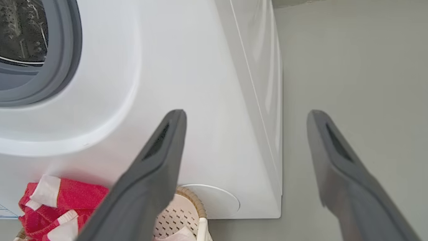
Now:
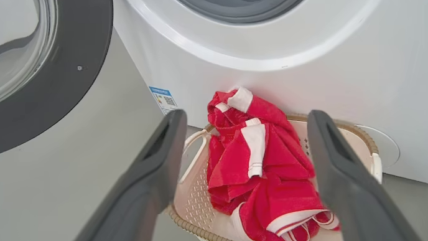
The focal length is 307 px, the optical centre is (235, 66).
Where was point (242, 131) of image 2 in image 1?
[50, 235]
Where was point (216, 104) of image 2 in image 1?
[26, 203]
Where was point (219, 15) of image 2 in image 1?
out of view
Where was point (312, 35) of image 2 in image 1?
[102, 106]
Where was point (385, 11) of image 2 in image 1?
[151, 76]
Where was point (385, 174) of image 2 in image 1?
[238, 219]
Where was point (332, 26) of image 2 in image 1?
[116, 95]
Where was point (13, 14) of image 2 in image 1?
out of view
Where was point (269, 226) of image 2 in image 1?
out of view
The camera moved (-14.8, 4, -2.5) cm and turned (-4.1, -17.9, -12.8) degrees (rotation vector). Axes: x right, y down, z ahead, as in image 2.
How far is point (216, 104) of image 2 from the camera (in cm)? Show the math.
In image 1: (26, 203)
Lens distortion: too large to triangulate
Depth by eye: about 53.4 cm
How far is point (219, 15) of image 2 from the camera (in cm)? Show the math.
In image 1: out of view, so can't triangulate
Depth by eye: about 48.4 cm
